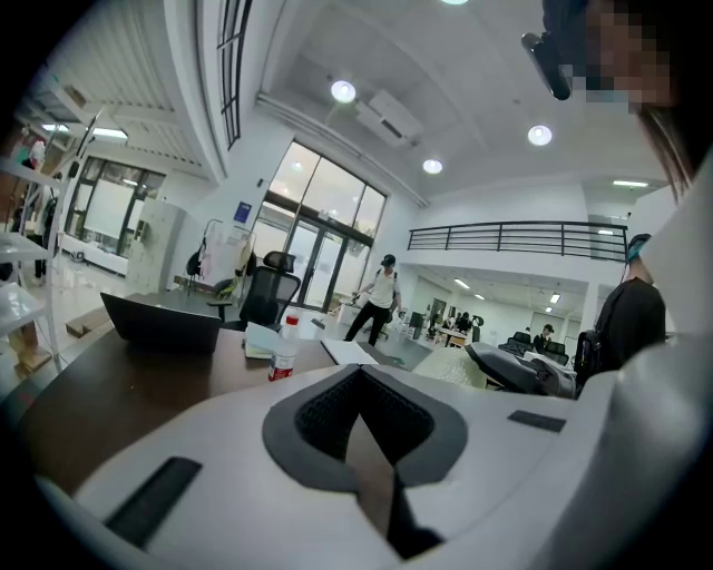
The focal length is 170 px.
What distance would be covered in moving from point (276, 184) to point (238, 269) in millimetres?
2325

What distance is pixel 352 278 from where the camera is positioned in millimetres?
5162

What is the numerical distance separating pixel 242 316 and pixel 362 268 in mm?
4212

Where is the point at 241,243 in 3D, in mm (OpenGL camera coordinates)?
(-2356, 787, -2915)

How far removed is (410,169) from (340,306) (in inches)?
194.81

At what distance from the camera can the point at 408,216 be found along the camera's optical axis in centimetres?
564.8

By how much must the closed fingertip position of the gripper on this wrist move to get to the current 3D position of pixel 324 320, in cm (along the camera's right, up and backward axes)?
(-88.6, -88.7, -402.4)

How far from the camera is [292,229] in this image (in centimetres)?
403.5

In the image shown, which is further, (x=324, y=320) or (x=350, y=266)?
(x=350, y=266)

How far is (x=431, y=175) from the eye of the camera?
4.656 meters

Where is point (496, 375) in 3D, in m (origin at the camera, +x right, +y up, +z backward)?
(0.122, -0.083, -0.115)

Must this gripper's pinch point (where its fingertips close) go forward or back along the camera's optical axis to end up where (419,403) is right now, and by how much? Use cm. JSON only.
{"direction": "back", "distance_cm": 5.1}

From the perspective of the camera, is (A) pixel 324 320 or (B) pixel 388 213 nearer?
(A) pixel 324 320

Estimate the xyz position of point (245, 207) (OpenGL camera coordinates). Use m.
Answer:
(-2.512, 1.659, -3.130)

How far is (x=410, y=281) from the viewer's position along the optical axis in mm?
5952

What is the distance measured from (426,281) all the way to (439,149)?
4333 mm

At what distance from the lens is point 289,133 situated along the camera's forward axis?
329.4cm

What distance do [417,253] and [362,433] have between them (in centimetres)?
554.8

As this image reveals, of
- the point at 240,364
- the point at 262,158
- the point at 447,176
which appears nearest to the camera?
the point at 240,364

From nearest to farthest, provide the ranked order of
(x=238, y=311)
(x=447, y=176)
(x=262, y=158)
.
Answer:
(x=238, y=311), (x=262, y=158), (x=447, y=176)

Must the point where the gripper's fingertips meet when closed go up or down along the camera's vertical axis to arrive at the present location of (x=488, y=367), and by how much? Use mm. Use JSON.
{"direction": "down", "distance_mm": 23}

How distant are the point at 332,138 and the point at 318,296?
4412mm

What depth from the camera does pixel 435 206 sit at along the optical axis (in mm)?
5295

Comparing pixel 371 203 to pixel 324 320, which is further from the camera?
pixel 371 203

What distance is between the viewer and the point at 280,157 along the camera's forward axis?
3.335 meters

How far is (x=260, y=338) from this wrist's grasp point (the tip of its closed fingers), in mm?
637

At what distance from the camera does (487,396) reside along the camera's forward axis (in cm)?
5.5
